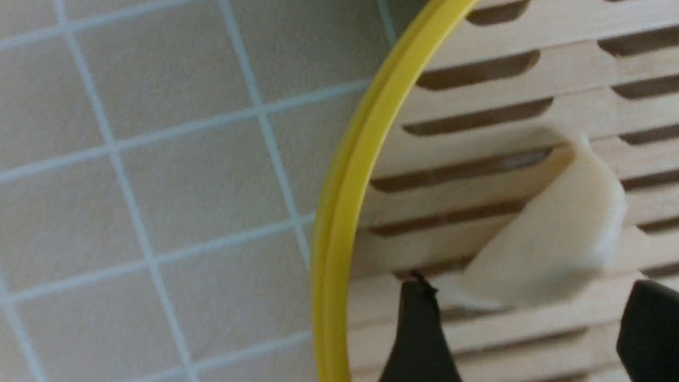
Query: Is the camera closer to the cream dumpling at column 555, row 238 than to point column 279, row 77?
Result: yes
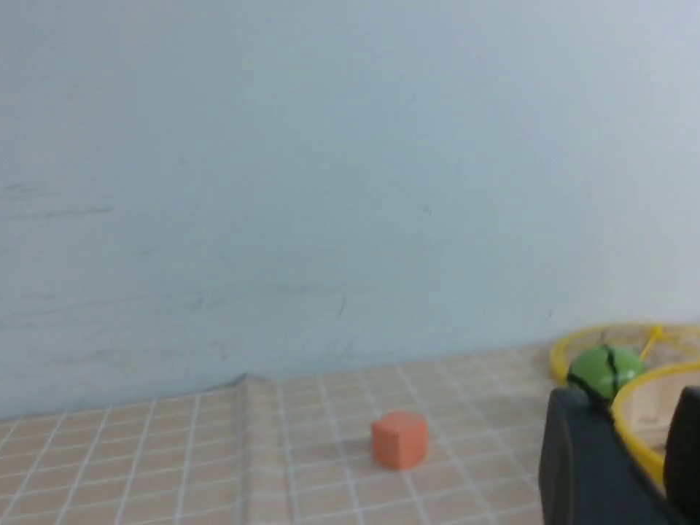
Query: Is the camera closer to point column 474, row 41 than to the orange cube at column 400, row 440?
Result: no
